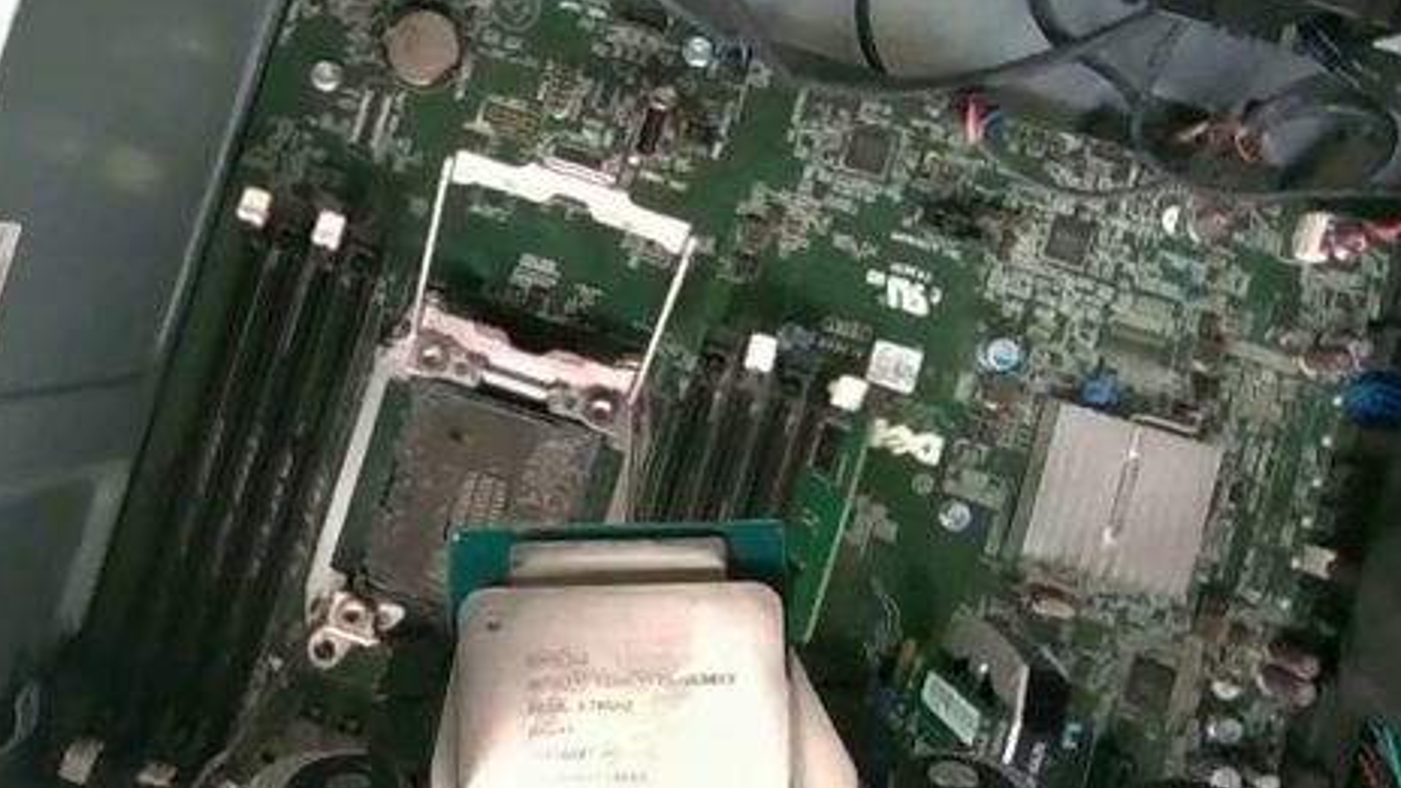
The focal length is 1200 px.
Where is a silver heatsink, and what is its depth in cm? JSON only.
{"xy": [1118, 496], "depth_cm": 30.5}
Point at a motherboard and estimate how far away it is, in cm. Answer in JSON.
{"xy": [548, 267], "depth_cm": 32.2}
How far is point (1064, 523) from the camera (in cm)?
30.5
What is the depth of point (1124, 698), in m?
0.311
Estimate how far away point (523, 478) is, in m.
0.314
